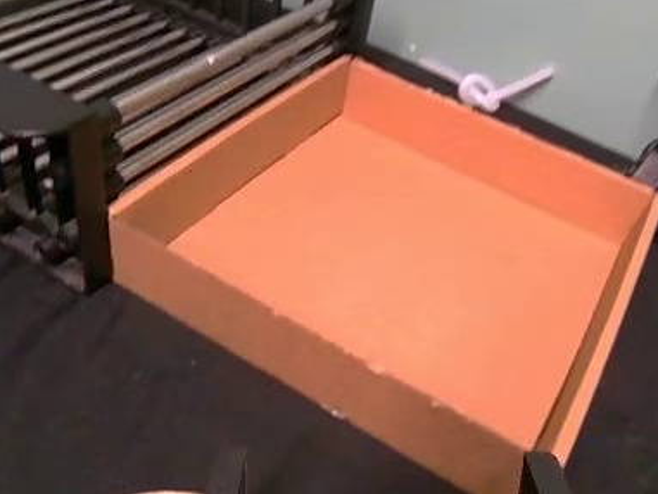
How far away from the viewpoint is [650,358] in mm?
313

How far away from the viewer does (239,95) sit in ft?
1.141

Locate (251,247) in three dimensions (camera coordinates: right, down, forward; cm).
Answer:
(-3.7, 0.1, 33.1)

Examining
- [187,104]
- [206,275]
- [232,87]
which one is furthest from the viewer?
[232,87]

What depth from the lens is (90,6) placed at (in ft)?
1.560

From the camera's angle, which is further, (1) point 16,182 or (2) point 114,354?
(1) point 16,182

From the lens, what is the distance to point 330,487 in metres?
0.242

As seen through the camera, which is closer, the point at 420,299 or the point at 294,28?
the point at 420,299

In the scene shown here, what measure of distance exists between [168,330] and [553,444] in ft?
0.523

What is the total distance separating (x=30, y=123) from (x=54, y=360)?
9.3 cm

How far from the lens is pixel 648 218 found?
0.336m

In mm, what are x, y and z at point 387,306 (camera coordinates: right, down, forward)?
(27, 28, 314)

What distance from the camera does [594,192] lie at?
37.0 centimetres

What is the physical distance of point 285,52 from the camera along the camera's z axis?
0.363 metres

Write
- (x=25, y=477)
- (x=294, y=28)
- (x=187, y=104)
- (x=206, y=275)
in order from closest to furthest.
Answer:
(x=25, y=477) < (x=206, y=275) < (x=187, y=104) < (x=294, y=28)

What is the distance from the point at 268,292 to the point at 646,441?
175 mm

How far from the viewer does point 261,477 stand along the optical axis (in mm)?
242

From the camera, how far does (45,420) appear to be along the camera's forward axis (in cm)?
24.8

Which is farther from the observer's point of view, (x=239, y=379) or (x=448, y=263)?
(x=448, y=263)

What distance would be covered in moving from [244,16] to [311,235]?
0.189 metres

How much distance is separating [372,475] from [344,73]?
0.251 meters

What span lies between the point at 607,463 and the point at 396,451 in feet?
0.285

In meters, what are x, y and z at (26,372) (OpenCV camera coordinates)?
(-0.115, 0.048, 0.263)
